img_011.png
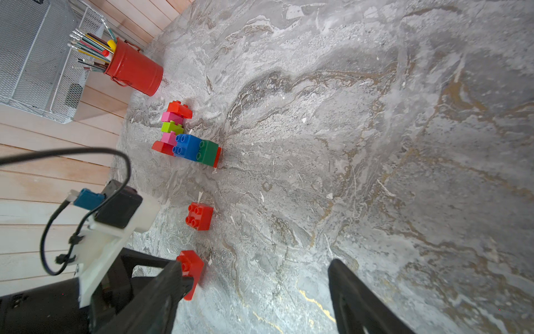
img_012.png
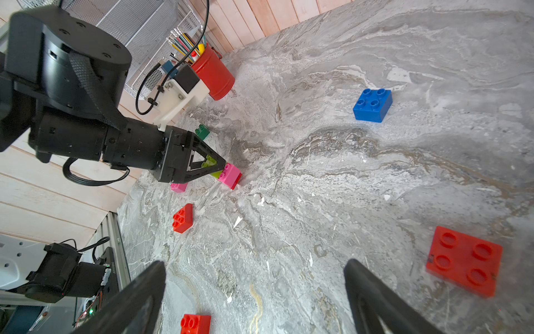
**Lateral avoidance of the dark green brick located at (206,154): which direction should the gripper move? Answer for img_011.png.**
right

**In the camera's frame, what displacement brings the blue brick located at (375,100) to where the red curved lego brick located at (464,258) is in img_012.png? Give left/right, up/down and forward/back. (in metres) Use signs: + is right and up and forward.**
[+0.001, -0.134, -0.095]

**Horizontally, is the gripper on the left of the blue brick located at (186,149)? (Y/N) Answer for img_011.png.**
N

